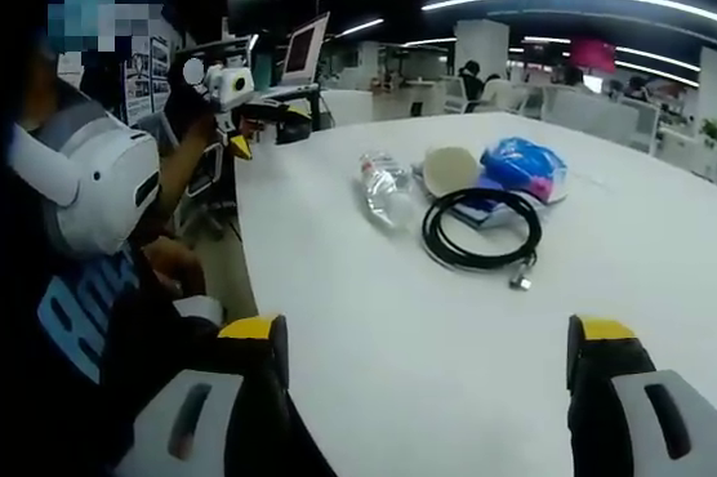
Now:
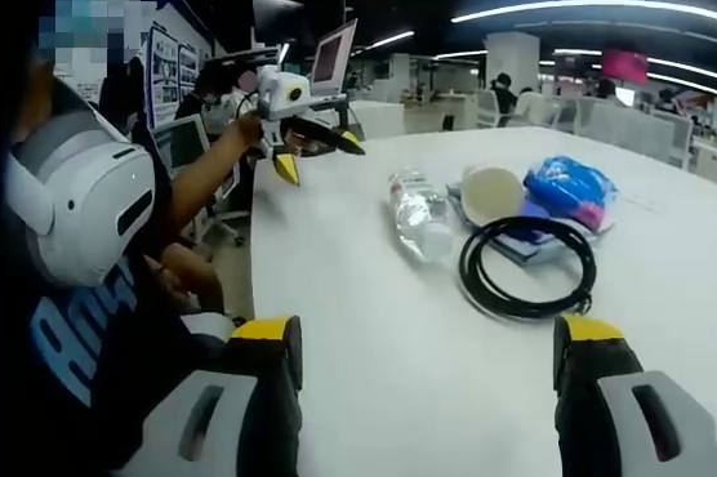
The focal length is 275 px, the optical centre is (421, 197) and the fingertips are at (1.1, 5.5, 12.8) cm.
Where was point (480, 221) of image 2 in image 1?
[439, 192]
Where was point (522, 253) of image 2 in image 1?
[477, 218]
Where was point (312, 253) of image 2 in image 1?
[295, 224]
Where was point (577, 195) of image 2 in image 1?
[528, 171]
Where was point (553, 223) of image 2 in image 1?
[505, 194]
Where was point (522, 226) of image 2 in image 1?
[477, 196]
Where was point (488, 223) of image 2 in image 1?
[446, 194]
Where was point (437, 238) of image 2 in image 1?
[403, 208]
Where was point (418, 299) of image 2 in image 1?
[388, 258]
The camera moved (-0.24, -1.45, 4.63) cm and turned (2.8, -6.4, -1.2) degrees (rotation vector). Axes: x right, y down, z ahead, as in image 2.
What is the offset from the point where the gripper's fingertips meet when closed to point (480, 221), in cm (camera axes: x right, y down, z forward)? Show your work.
Match in image 1: (439, 192)
Lens distortion: small
With the camera's turn undone = (439, 192) rotated by (-2.8, 6.4, 1.2) degrees = (470, 206)
Parallax in y = 206 − 221 = -15 px
Pixels from centre = 206 − 197 = 9 px
Depth = (focal length × move down − pixels from centre × move ahead) ÷ parallax = (275 × (-1.45) − 9 × 4.63) ÷ (-15) = (-398.75 − 41.67) ÷ (-15) = -440.42 ÷ (-15) = 29.4 cm
Right of the camera = (x − centre x) × depth ÷ focal length = (480 − 421) × 29.4 ÷ 275 = 6.3 cm
Down from the camera = (y − centre y) × depth ÷ focal length = (221 − 197) × 29.4 ÷ 275 = 2.6 cm
Offset = (right, down, depth) − fingertips = (6.3, 2.6, 29.4) − (1.1, 5.5, 12.8) = (5.2, -2.9, 16.6) cm
Between the fingers? no
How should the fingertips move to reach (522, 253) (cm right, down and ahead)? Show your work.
Match in image 1: (477, 218)
Lens distortion: too large to triangulate
Estimated depth ≈ 25.5 cm
Right of the camera ≈ 10.0 cm
Down from the camera ≈ 5.6 cm
Offset = (right, down, depth) − fingertips = (10.0, 5.6, 25.5) − (1.1, 5.5, 12.8) = (8.9, 0.1, 12.7) cm
Between the fingers? no
